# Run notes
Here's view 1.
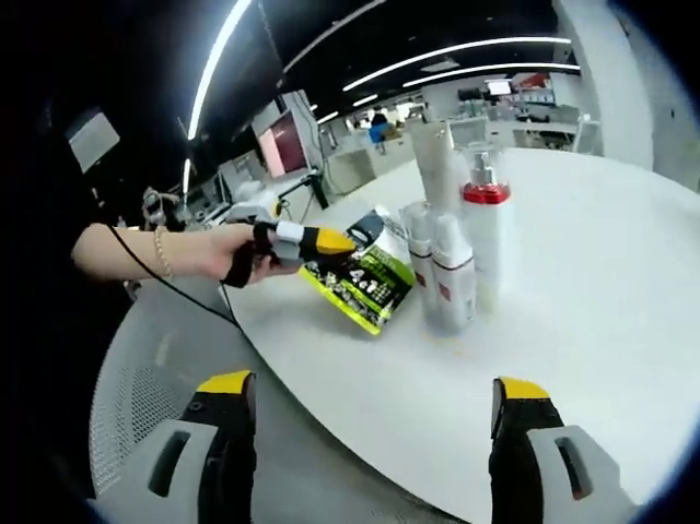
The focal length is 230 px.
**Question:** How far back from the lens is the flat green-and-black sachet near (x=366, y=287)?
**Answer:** About 26.4 cm

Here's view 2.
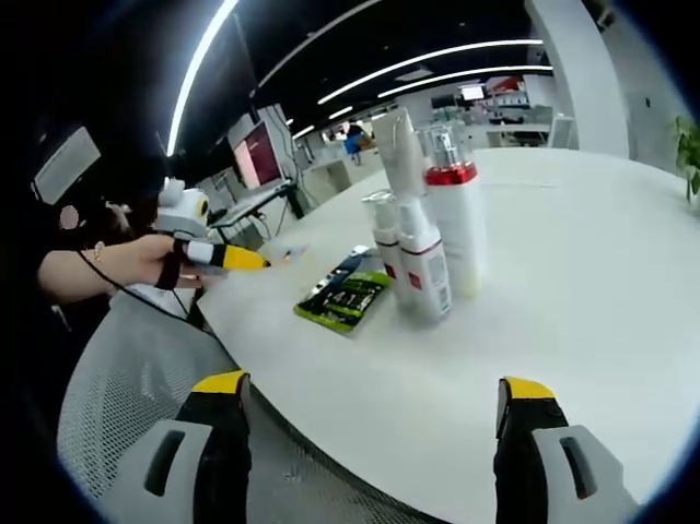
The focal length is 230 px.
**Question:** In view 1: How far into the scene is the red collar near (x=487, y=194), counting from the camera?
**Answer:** About 15.6 cm

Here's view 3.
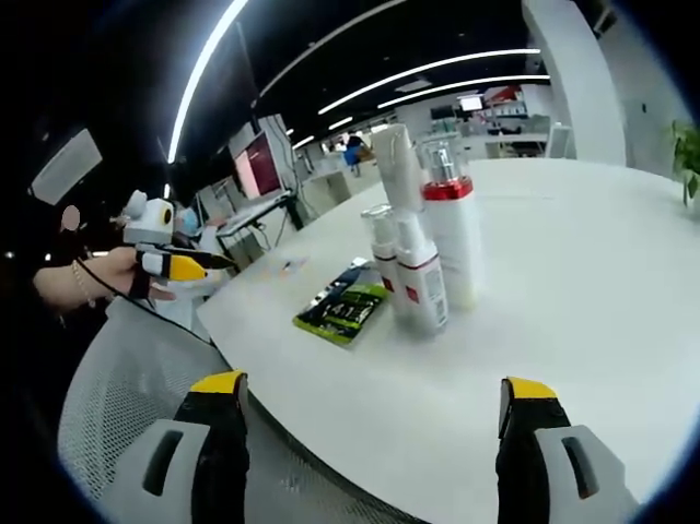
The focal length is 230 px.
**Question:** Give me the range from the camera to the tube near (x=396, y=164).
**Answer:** About 18.6 cm

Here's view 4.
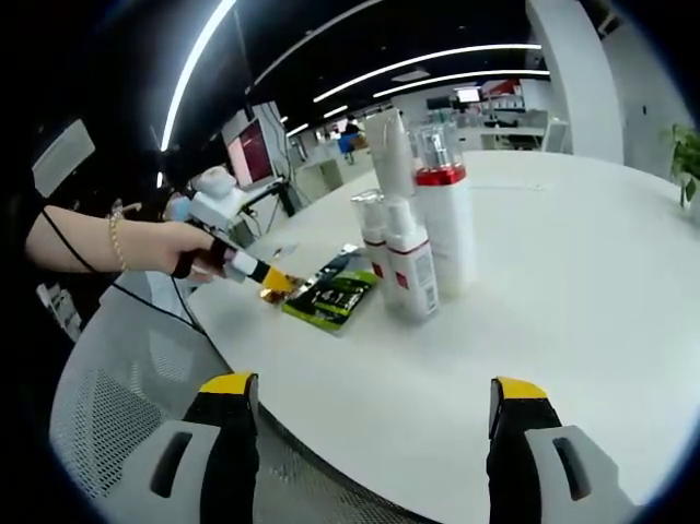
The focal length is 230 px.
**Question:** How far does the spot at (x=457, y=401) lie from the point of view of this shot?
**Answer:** About 14.1 cm

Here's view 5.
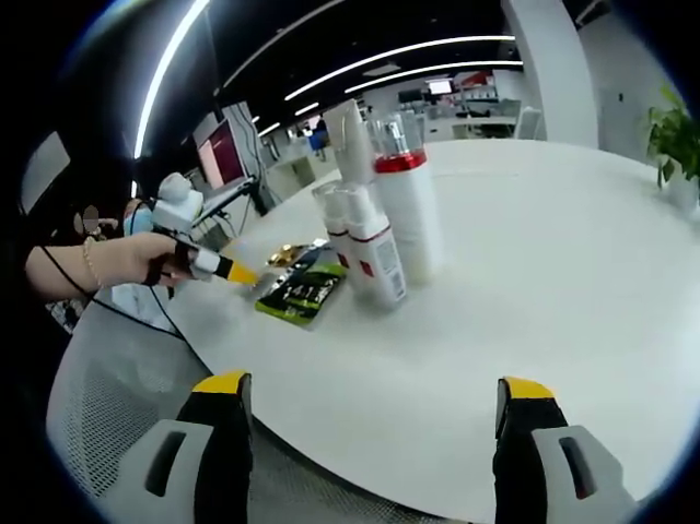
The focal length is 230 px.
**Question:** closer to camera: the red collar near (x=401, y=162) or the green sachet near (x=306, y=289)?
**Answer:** The red collar

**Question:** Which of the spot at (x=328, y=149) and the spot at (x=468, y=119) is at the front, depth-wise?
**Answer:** The spot at (x=468, y=119)

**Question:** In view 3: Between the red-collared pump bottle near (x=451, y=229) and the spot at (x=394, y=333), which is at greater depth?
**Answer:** The spot at (x=394, y=333)

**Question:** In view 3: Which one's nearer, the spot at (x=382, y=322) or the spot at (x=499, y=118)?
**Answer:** The spot at (x=382, y=322)

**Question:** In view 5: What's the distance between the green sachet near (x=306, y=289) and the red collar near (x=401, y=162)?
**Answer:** About 19.1 cm

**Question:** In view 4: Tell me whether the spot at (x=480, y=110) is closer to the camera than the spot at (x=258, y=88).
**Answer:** No

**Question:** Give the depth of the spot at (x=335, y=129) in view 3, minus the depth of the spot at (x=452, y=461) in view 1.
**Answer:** 475.5 cm

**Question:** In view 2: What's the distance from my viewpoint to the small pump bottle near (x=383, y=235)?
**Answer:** About 19.4 cm

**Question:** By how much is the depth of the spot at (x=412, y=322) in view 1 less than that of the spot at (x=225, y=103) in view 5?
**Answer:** 313.2 cm

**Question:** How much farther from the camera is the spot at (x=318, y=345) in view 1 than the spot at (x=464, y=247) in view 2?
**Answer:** 8.0 cm

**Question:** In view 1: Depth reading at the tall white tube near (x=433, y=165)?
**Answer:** About 18.3 cm

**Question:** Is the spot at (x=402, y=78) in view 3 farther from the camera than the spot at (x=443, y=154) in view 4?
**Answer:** Yes

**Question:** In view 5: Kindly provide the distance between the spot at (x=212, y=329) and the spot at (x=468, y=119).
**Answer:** About 293.9 cm

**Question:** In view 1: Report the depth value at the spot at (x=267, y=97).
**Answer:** About 52.2 cm

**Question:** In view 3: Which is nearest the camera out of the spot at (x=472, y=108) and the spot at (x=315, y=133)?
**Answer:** The spot at (x=472, y=108)

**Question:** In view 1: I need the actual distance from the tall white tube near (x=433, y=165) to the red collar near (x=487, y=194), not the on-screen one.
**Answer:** About 5.6 cm

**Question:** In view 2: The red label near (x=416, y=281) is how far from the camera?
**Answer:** About 18.8 cm

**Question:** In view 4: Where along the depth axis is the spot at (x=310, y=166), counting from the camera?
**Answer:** About 358.4 cm

